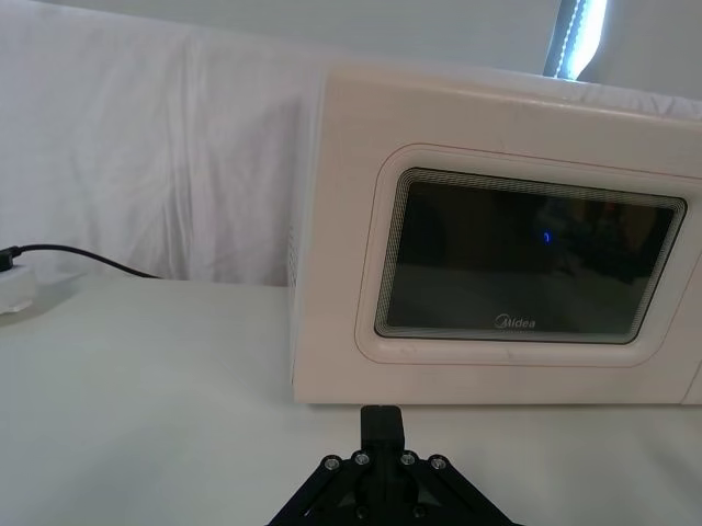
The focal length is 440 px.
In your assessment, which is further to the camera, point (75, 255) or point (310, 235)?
point (75, 255)

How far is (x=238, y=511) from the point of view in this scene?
24.7cm

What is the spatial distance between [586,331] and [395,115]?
23.8 cm

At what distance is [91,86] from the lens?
515 mm

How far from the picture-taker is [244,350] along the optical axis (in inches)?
16.00

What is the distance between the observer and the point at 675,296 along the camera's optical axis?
0.346m

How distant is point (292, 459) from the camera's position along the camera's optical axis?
0.289 m

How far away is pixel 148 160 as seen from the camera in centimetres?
54.9

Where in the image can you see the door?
[527, 263]

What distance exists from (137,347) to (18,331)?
10.9cm

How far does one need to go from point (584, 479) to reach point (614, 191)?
0.204 metres

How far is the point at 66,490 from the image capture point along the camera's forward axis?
0.809 feet

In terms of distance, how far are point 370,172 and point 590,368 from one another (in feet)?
0.826

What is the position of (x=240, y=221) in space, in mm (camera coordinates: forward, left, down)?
(590, 154, -56)

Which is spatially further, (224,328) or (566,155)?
(224,328)

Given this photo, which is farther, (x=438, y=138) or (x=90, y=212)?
(x=90, y=212)

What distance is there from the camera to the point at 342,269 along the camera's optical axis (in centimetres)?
28.7

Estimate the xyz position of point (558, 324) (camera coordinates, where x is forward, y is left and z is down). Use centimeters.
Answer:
(34.4, -16.2, 4.9)
